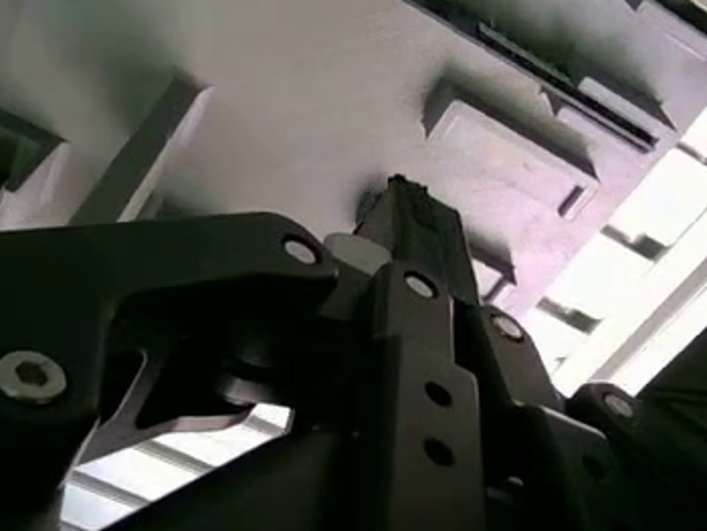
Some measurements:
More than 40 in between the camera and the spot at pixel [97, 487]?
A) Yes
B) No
B
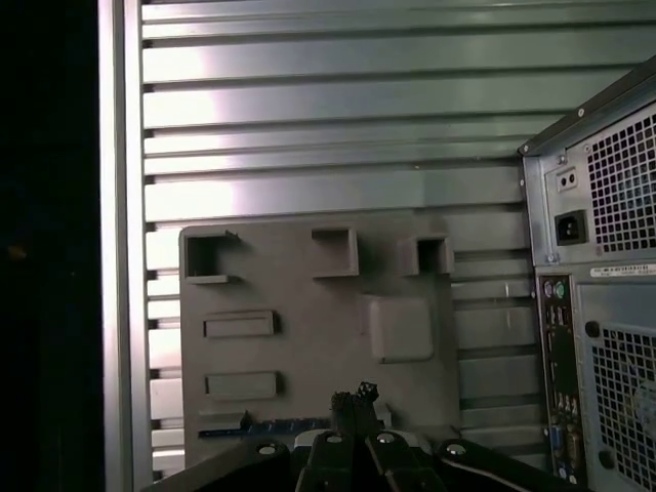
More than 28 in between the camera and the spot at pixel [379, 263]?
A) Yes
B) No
B
